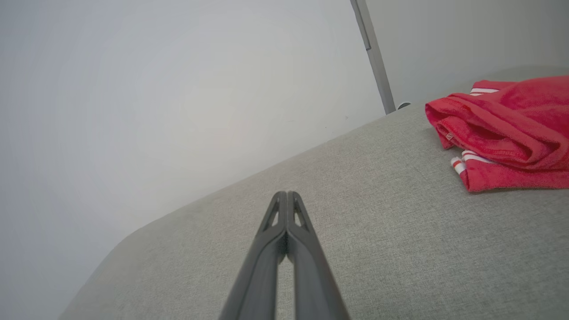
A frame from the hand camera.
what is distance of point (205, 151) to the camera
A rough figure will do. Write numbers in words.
Twenty-eight inches
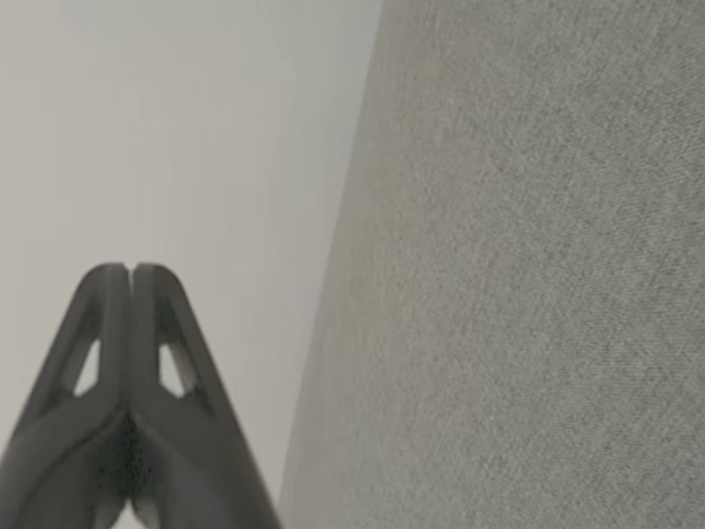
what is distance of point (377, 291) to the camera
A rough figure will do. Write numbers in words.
Fourteen inches
